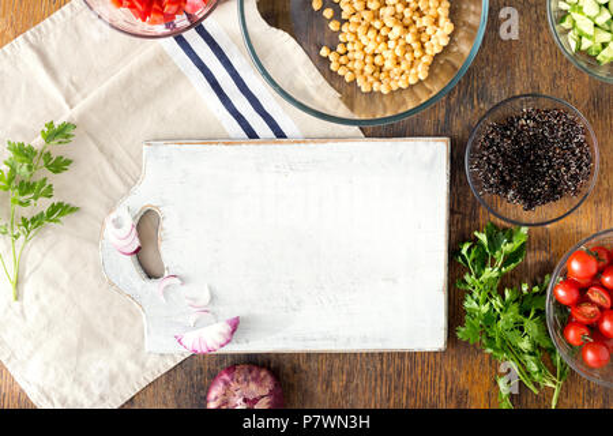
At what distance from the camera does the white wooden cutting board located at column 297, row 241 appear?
80.2 centimeters

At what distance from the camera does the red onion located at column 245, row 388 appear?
79.9 centimeters

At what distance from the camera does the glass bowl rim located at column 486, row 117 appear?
79.3 centimeters

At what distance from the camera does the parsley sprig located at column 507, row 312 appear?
77.6 centimeters

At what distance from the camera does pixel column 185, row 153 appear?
79.7 centimeters

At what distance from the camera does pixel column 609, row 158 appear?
80.7 centimeters

